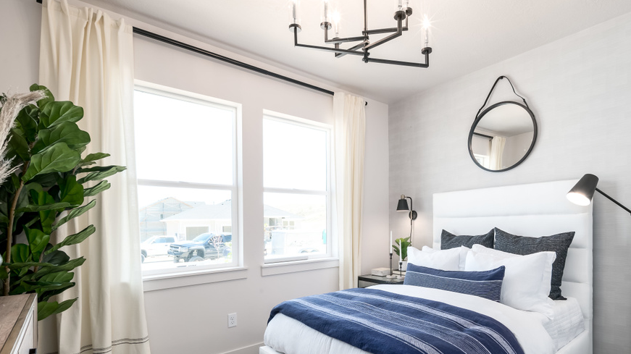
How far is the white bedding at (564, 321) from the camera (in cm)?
236.3
